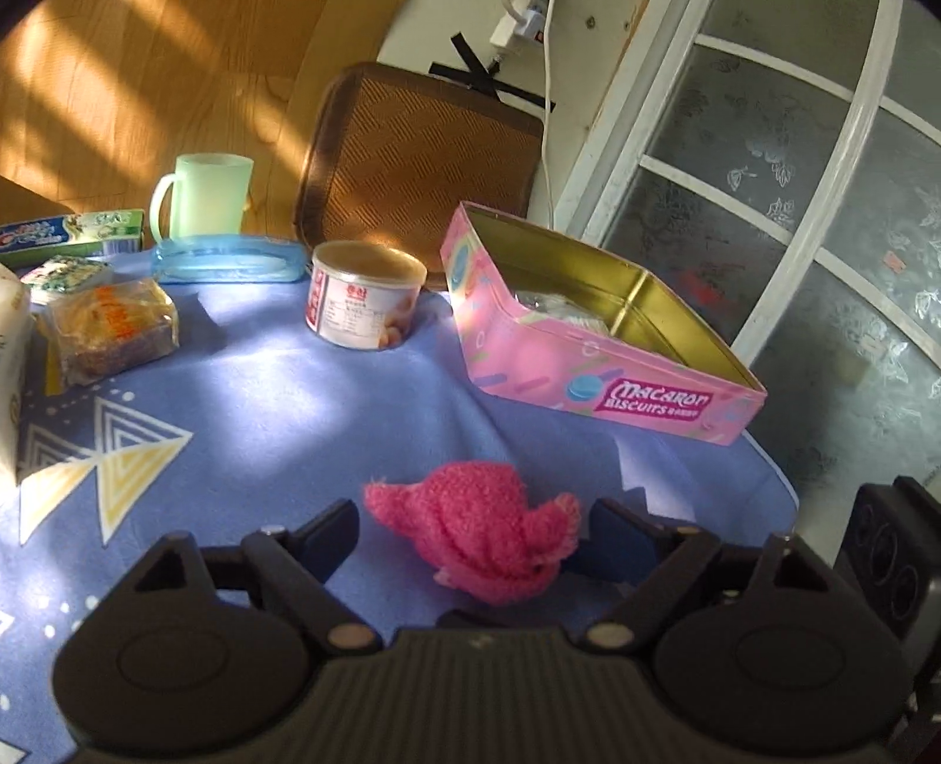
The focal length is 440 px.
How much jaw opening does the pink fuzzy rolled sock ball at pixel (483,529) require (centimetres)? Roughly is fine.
Best guess: 6 cm.
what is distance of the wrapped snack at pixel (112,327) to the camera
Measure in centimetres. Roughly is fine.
18 cm or so.
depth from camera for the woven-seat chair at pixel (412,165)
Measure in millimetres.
493 mm or so.
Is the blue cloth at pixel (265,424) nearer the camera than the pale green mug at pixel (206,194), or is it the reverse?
The blue cloth is in front.
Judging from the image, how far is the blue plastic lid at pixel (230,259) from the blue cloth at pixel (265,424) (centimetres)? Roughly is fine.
19 cm or so.
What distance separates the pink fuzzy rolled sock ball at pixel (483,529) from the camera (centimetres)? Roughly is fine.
The camera is 16 cm from the pink fuzzy rolled sock ball at pixel (483,529).
